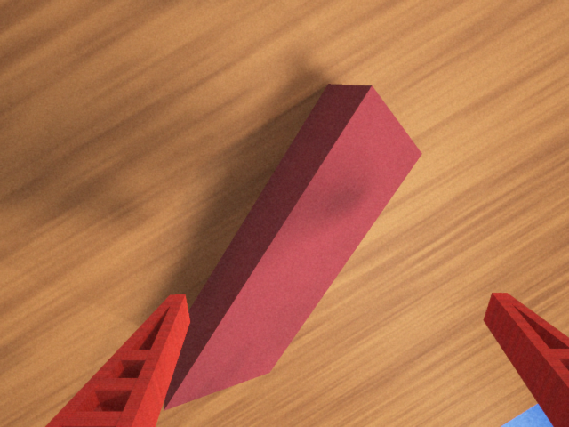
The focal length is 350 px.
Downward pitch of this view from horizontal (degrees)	66
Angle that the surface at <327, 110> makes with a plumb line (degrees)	0
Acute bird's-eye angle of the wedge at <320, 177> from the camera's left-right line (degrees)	57
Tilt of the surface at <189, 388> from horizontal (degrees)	35
